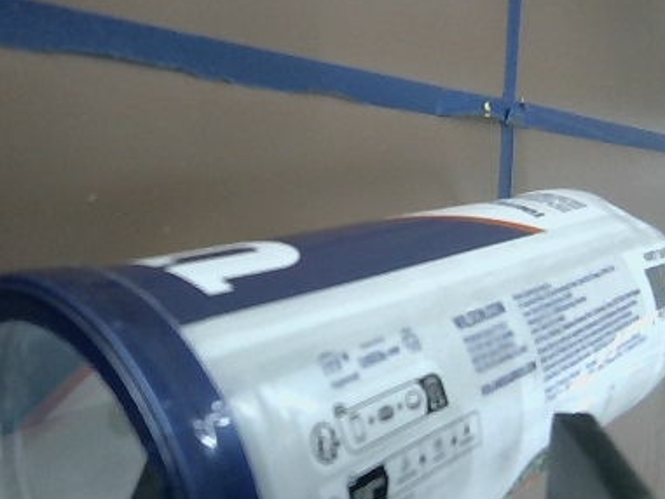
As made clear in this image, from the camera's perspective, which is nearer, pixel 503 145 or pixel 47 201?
pixel 47 201

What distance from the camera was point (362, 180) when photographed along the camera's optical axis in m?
0.240

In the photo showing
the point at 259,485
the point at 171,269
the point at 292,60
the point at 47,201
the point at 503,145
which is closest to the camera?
the point at 259,485

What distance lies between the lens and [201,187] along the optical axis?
0.192m

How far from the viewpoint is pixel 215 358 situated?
11.8cm

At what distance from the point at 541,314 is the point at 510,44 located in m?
0.158

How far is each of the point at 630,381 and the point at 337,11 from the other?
0.126 m

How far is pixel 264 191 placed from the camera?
209 millimetres

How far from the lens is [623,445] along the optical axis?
435mm

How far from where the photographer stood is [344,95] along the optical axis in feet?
0.758

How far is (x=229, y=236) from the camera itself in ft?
0.657

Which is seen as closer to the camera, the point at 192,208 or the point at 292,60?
the point at 192,208

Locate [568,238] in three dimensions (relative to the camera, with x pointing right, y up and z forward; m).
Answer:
(0.060, 0.003, 0.209)

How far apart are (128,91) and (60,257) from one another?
0.126 ft

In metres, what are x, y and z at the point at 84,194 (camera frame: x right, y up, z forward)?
(-0.051, 0.011, 0.167)

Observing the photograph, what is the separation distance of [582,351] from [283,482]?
9.7 centimetres

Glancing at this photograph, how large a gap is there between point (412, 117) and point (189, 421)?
0.169 meters

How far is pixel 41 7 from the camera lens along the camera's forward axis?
15.7 centimetres

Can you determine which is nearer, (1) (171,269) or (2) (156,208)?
(1) (171,269)

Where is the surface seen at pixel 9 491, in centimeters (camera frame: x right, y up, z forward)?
(-6.0, -4.5, 15.2)

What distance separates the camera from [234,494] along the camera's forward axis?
109 mm

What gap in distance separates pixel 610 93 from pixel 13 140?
30.6 cm

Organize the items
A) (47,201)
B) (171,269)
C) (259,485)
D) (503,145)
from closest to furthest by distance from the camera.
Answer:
(259,485) < (171,269) < (47,201) < (503,145)
